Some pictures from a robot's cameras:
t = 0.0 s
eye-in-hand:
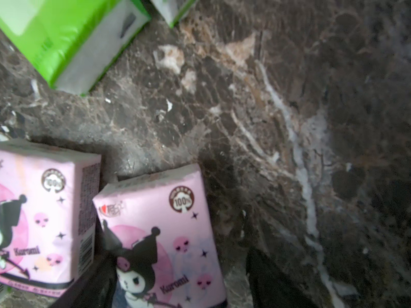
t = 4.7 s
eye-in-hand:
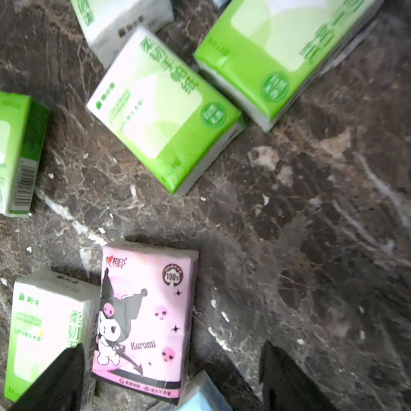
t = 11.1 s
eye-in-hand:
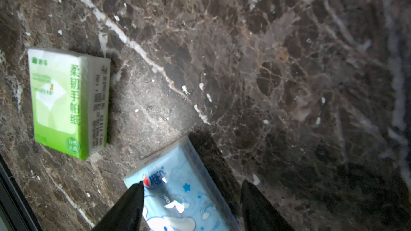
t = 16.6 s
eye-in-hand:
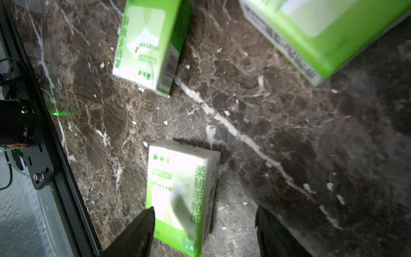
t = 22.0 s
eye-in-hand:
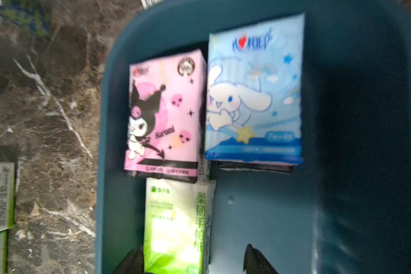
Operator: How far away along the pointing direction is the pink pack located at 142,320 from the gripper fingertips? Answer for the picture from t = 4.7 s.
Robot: 1.5 in.
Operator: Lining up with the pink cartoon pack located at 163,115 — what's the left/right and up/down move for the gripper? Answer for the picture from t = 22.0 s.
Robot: Left 0.7 in, then up 2.3 in.
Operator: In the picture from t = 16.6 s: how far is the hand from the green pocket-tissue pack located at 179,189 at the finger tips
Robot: 1.0 in.
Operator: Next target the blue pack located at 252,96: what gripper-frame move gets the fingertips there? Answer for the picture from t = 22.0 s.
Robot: Right 1.3 in, then up 2.8 in, then forward 1.6 in.
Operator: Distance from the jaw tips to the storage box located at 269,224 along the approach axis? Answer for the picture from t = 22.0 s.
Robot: 1.8 in.
